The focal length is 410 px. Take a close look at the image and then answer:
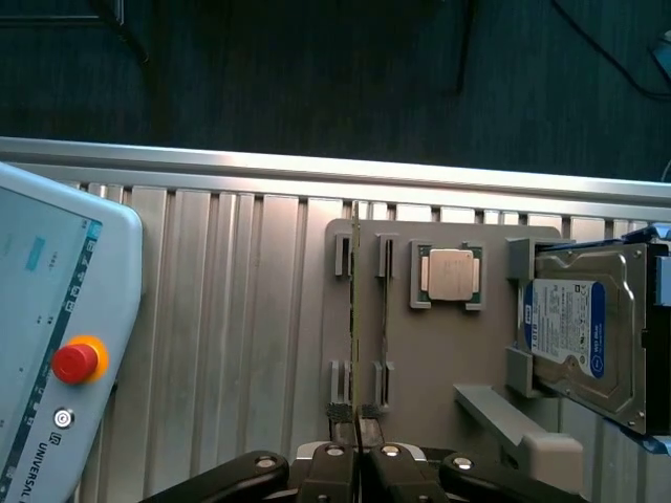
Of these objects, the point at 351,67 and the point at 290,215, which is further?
the point at 351,67

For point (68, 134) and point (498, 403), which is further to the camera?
point (68, 134)

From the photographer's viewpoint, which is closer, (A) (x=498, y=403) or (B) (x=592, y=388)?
(B) (x=592, y=388)

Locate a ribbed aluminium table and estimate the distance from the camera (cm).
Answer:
[230,313], 36.8 cm

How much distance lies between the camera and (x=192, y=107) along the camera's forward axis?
4.035ft

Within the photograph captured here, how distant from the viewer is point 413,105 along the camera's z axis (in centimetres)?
124.8

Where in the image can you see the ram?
(356,313)

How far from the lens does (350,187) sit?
14.73 inches

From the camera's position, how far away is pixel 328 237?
366 mm

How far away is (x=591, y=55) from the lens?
128.4cm

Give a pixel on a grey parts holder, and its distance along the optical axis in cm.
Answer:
(451, 366), 35.9 cm

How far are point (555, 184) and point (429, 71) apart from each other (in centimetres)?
101.8

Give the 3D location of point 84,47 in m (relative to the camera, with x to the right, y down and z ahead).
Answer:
(-0.758, -0.633, 1.237)

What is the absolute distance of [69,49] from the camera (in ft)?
4.052

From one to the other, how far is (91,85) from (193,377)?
1224 millimetres

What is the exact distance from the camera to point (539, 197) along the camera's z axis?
1.254ft

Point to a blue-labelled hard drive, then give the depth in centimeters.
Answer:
[582,331], 26.4 centimeters

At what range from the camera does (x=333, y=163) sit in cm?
37.4

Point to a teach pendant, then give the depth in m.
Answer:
(42, 346), 0.330 m

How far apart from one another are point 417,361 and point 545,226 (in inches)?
6.53

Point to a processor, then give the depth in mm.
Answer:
(453, 274), 348 mm

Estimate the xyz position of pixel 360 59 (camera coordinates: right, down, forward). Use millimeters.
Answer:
(78, -602, 1253)

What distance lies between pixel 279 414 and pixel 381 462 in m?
0.282
